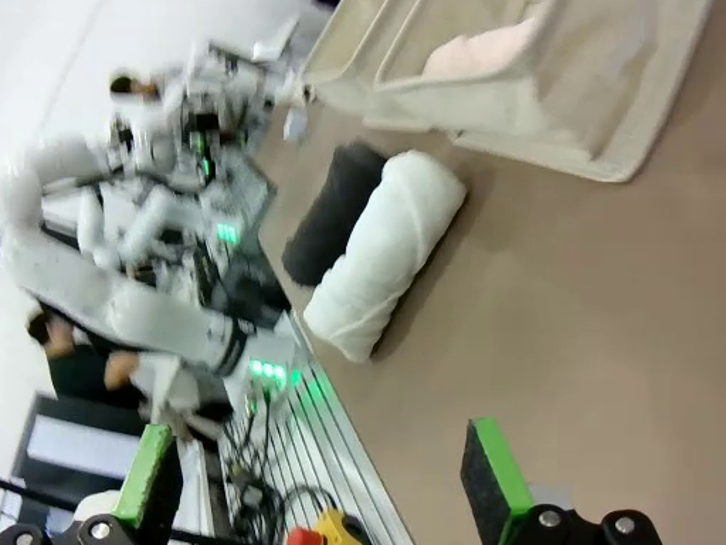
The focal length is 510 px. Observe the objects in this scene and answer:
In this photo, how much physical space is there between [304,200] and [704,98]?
0.759 m

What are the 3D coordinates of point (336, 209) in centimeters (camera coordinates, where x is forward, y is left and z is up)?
(65.5, 3.3, 8.1)

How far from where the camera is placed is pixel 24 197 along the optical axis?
838 mm

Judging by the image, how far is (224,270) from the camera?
6.770ft

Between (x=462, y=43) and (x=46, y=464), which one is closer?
(x=462, y=43)

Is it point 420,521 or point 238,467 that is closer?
point 420,521

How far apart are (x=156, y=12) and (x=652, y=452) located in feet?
15.414

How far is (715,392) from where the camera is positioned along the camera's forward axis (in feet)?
0.755

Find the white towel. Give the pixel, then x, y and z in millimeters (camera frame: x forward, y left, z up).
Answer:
(386, 253), at (485, -22, 18)

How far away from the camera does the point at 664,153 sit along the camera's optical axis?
0.315m

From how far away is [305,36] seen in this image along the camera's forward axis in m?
4.200

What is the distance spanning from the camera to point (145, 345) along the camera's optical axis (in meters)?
0.928

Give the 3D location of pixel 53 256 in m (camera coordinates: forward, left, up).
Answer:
(0.849, 0.584, 0.037)

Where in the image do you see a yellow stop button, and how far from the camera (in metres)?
(332, 544), 0.604 metres

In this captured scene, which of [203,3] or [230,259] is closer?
[230,259]

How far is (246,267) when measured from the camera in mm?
2057

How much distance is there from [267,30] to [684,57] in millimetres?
4543

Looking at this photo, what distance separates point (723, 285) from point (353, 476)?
0.605 metres

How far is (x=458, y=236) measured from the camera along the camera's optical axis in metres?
0.499
